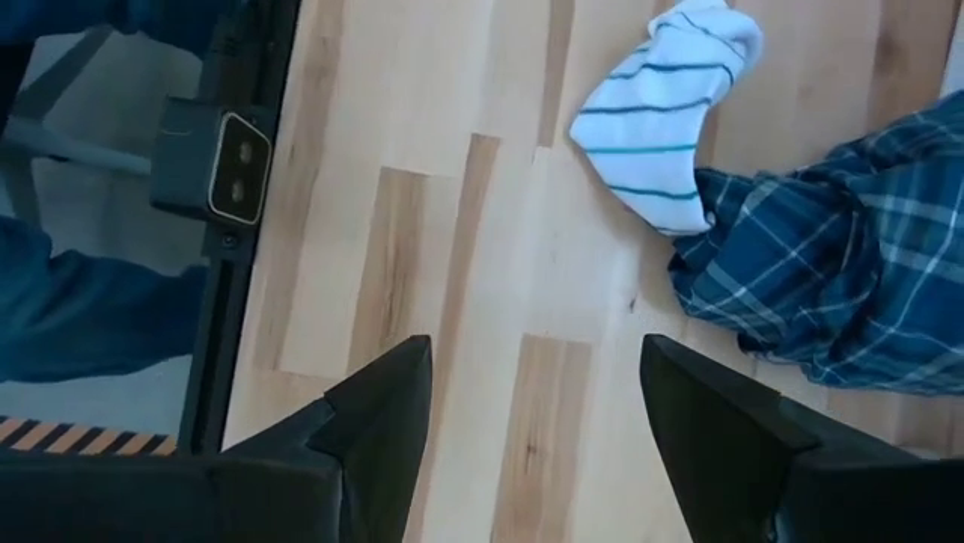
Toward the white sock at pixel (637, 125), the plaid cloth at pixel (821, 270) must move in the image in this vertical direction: up.
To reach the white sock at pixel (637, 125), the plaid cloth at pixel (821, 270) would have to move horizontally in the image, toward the left.
